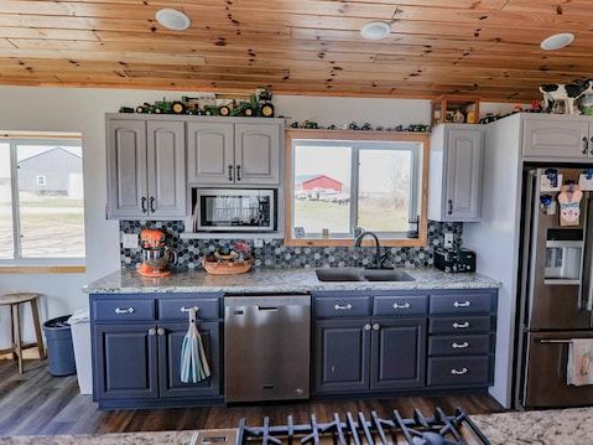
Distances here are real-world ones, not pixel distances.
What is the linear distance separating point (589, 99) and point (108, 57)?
3471mm

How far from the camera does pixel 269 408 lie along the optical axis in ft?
8.81

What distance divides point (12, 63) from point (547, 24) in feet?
12.2

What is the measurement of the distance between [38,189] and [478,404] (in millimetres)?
4101

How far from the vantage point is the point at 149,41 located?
253 centimetres

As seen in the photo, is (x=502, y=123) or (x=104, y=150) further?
(x=104, y=150)

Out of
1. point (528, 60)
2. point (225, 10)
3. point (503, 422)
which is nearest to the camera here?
point (503, 422)

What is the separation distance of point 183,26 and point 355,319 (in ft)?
7.29

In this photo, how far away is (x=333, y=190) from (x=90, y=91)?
2.20 metres

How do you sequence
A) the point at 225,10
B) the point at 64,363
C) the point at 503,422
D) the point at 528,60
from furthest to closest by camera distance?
the point at 64,363, the point at 528,60, the point at 225,10, the point at 503,422

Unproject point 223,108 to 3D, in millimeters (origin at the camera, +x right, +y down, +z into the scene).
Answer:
(-565, -898, 2972)

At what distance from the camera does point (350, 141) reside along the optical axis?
10.9ft

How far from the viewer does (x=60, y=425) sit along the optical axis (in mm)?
2548

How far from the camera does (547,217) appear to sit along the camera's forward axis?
2387 millimetres

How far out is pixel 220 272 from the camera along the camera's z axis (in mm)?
2988

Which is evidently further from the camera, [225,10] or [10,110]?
[10,110]

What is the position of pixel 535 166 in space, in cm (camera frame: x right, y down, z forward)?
(177, -41, 262)

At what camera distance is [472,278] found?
2.80 meters

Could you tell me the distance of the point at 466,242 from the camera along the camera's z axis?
3230mm

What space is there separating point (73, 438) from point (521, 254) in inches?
105

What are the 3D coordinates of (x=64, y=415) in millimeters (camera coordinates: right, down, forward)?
(-1566, 1316, 2652)

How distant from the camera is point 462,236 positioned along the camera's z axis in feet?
10.8

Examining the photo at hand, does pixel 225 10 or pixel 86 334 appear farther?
pixel 86 334
